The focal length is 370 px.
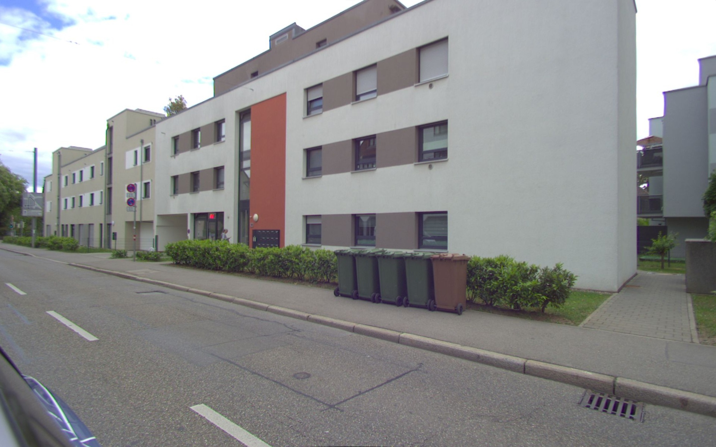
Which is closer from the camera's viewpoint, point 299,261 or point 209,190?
point 299,261

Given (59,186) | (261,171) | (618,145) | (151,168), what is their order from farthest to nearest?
(59,186)
(151,168)
(261,171)
(618,145)

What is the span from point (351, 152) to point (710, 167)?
19.8m

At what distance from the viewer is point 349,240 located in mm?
15288

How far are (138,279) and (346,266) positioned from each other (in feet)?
27.5

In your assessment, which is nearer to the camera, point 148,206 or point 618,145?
point 618,145

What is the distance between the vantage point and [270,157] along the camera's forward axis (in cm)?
1906

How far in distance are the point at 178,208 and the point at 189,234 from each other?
4.83m

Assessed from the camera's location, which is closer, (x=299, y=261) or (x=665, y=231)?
(x=299, y=261)

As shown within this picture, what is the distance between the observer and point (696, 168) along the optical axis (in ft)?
66.9

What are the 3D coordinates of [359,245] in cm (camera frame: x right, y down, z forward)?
(28, 94, 1550)

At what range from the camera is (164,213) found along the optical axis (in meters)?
27.4

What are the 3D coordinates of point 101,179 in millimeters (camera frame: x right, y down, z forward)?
(-25314, -4180, 37626)

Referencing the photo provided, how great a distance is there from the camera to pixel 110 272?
47.8 ft

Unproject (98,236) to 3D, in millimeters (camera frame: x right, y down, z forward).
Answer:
(-25956, 1456, 38055)

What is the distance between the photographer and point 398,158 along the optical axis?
13780 millimetres

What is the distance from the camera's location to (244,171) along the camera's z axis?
21.1 metres

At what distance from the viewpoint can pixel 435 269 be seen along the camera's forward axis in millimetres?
6803

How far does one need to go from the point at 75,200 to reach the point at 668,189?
183 feet

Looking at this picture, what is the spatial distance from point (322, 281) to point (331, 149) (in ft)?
23.4

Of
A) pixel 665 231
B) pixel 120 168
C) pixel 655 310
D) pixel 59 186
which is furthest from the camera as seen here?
pixel 59 186

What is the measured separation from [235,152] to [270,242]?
608 centimetres

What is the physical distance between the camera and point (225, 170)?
21908 millimetres
